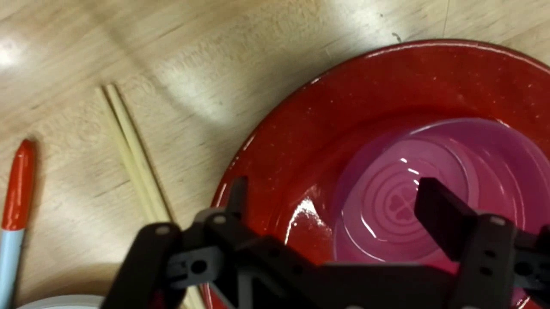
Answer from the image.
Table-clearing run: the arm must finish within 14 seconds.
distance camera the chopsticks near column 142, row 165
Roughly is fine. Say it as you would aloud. Nineteen centimetres.
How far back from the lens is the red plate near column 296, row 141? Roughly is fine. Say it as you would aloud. Eighteen centimetres.
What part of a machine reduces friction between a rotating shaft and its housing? A bearing
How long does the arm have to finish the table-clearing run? The arm has 14 seconds to finish.
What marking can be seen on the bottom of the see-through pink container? Concentric rings
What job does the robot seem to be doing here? It seems to be picking up or placing a pink cup-like container on a red dish.
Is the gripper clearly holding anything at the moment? Nothing clearly held
